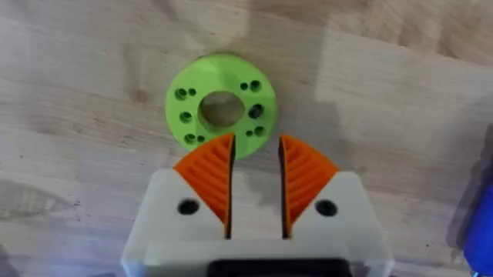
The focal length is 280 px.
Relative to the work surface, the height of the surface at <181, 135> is 24 mm.
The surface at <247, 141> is 22 mm above the work surface.
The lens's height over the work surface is 243 mm.
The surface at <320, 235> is 170 mm above the work surface.
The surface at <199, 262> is 178 mm above the work surface.
